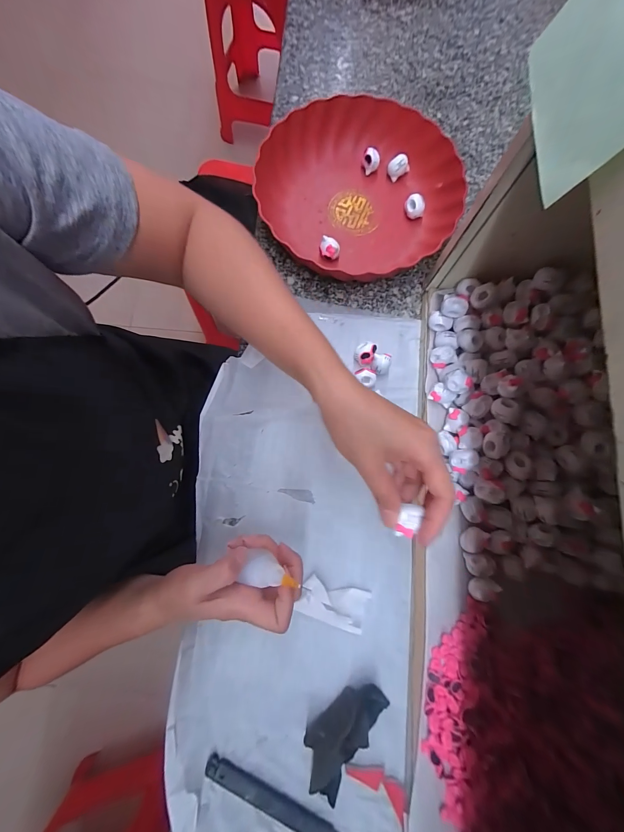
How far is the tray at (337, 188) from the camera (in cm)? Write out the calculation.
Endpoints: (253, 188), (466, 188)
Physical size ≈ 26.2 cm
Apparent size = 466 - 253 = 213 px
Focal length ≈ 290 px
Distance = focal length · physical size / apparent size = 290 · 26.2 / 213 = 35.7 cm
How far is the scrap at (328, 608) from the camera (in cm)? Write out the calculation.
Endpoints: (300, 594), (364, 614)
Physical size ≈ 6.6 cm
Apparent size = √((364 - 300)² + (614 - 594)²) = 67 px
Distance = focal length · physical size / apparent size = 290 · 6.6 / 67 = 28.6 cm
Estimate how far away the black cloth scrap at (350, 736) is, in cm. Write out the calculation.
Endpoints: (373, 683), (310, 794)
Physical size ≈ 11.6 cm
Apparent size = √((373 - 310)² + (794 - 683)²) = 128 px
Distance = focal length · physical size / apparent size = 290 · 11.6 / 128 = 26.3 cm
